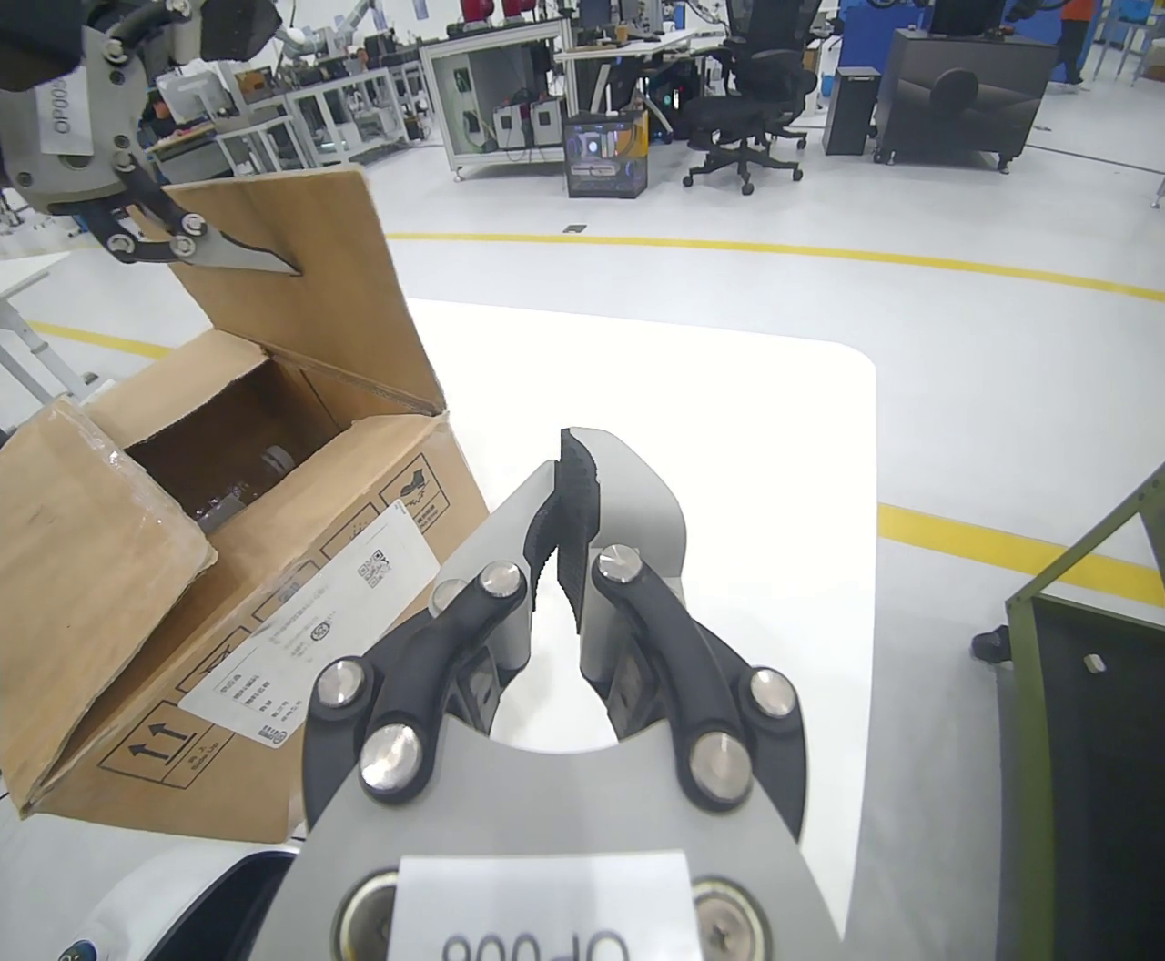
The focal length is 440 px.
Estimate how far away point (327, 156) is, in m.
4.047
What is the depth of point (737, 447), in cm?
41.6
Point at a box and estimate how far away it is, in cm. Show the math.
Pixel: (604, 148)
Endpoints: (565, 153), (646, 153)
Apparent size = 646 − 565 = 81 px
True size ≈ 49.3 cm
Depth = focal length × true size ÷ apparent size = 440 × 49.3 ÷ 81 = 267.8 cm
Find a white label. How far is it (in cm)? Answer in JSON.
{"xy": [341, 612], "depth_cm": 24.4}
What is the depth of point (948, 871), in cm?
58.4
